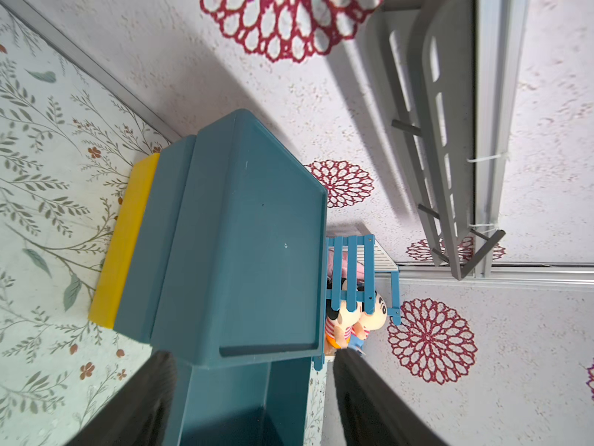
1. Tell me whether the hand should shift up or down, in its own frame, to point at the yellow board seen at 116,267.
In the gripper frame, pointing straight at the yellow board seen at 116,267 requires the gripper to move down.
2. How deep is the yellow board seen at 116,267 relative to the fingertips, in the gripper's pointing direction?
The forward distance from the fingertips along the gripper's pointing direction to the yellow board seen at 116,267 is 16.8 cm.
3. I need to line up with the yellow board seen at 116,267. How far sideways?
The left-right offset of the yellow board seen at 116,267 with respect to the end effector is 16.4 cm to the left.
